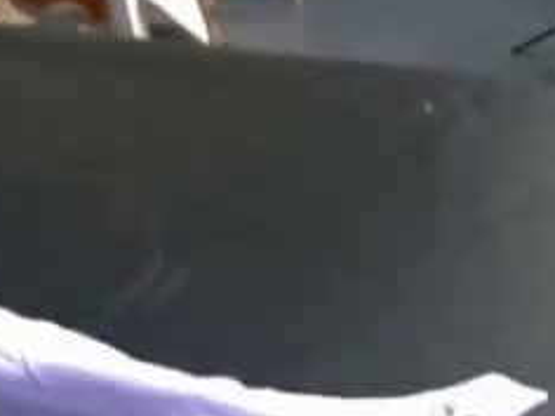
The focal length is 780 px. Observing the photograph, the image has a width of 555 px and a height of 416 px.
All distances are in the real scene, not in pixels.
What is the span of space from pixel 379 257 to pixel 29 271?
7.41 inches

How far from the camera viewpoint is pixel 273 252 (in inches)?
16.78

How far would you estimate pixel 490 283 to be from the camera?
0.381 meters

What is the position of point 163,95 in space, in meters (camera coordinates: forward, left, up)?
(0.590, 0.079, 0.081)

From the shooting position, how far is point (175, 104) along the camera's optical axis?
1.897 feet

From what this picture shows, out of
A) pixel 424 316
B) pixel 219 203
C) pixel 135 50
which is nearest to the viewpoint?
pixel 424 316

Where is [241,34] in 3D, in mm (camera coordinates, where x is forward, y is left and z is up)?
(2688, 108, 576)

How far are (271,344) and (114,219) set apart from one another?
0.146 m

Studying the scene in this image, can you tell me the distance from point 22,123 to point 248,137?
0.165 metres

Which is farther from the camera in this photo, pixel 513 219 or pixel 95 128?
pixel 95 128

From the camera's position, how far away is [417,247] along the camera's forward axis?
0.412 metres

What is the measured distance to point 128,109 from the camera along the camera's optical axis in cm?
58.0

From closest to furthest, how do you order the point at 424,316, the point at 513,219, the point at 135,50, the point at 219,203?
the point at 424,316
the point at 513,219
the point at 219,203
the point at 135,50

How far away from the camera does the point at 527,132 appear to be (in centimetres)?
48.7

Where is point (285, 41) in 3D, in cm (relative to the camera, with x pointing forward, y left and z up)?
(261.9, -3.8, 54.4)

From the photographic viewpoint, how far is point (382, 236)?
1.391 ft

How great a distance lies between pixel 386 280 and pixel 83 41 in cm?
39.7

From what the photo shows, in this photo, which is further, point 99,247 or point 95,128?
point 95,128

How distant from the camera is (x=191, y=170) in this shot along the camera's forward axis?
1.652 ft

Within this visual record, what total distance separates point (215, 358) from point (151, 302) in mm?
57

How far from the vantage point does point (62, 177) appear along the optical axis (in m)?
0.518

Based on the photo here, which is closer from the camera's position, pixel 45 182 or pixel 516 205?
pixel 516 205

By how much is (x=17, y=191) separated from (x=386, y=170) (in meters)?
0.227
